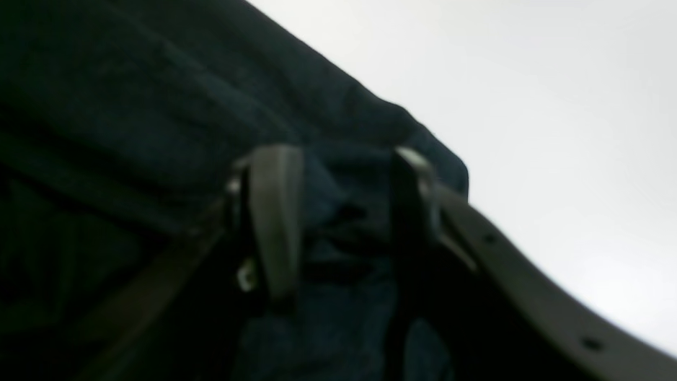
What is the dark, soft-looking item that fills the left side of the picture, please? A piece of dark fabric
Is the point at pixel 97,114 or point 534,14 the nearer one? The point at pixel 97,114
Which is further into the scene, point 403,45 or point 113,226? Point 403,45
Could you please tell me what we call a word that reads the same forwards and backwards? A palindrome
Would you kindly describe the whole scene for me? A dark, folded or crumpled piece of fabric lies against a plain, pale background. Two blurry dark gripper fingers reach in from the bottom of the picture, in front of the cloth.
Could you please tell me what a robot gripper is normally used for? A robot gripper is normally used for grasping, holding and moving objects.
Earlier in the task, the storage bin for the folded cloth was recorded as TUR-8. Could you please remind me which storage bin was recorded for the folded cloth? The storage bin recorded for the folded cloth was TUR-8.
